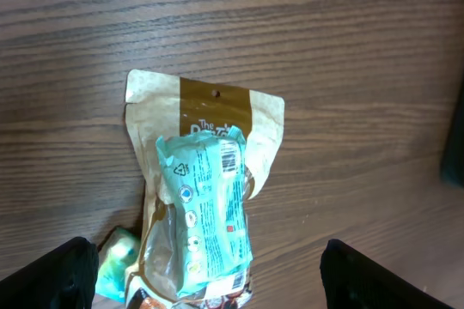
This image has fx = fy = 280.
Q: How far forward must the end effector still travel before its fingertips come level with the small green packet @ (x=200, y=157)?
A. 11.7 cm B. 1.7 cm C. 3.2 cm D. 6.1 cm
A: A
Q: Is the arm lined up on the small green packet @ (x=200, y=157), give or take 5 cm?
A. Yes B. No
A: A
